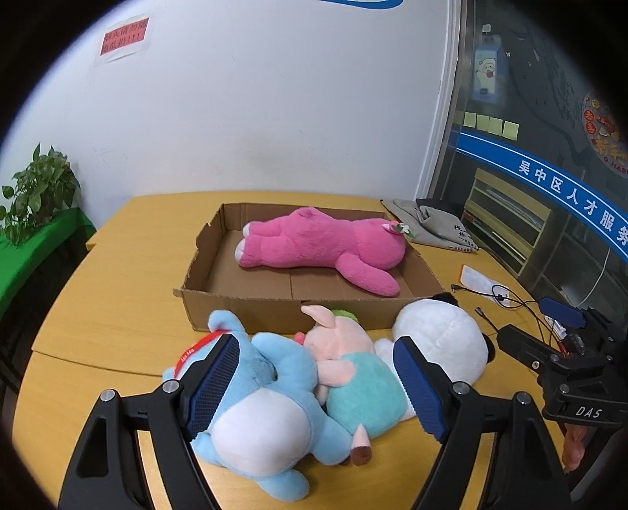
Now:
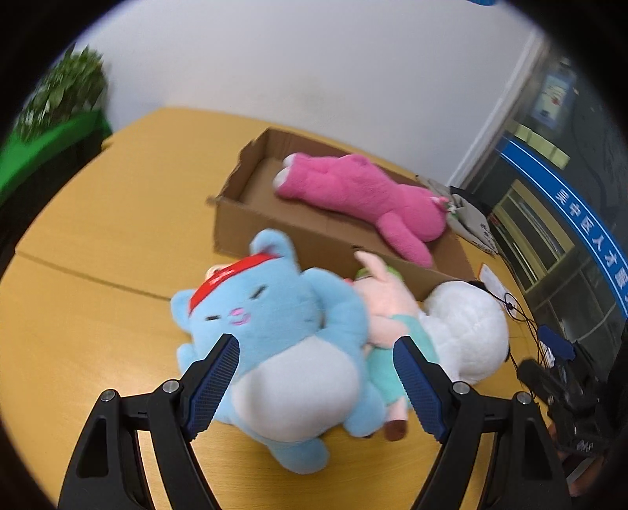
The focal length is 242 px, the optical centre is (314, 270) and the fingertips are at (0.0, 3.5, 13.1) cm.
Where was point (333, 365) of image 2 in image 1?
[283, 410]
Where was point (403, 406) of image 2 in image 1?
[362, 434]
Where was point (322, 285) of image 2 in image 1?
[267, 347]
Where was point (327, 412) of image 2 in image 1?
[284, 449]
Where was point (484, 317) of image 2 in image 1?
[446, 331]
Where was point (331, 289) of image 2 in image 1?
[275, 349]
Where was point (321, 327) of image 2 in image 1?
[274, 379]
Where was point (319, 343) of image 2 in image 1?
[269, 394]
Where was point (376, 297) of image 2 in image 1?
[323, 344]
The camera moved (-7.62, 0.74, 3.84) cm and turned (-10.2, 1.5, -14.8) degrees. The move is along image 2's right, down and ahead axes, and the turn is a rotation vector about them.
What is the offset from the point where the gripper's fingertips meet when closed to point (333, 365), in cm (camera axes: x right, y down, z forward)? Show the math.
Same point in image 1: (283, 410)
Lens distortion: too large to triangulate
Depth by eye ~ 16.4 cm
Right of the camera ~ 1.4 cm
Down from the camera ~ 6.9 cm
Offset = (right, down, depth) - fingertips = (1.4, 6.9, 16.4) - (0.0, 3.5, 13.1) = (1.4, 3.4, 3.3) cm
Is that point where the fingertips would close? no
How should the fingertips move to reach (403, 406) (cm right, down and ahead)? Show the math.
Same point in image 1: (362, 434)
Lens distortion: too large to triangulate
Depth by eye ~ 18.9 cm
Right of the camera ~ 8.4 cm
Down from the camera ~ 12.7 cm
Offset = (right, down, depth) - fingertips = (8.4, 12.7, 18.9) - (0.0, 3.5, 13.1) = (8.4, 9.2, 5.8) cm
Is that point where the fingertips would close? no
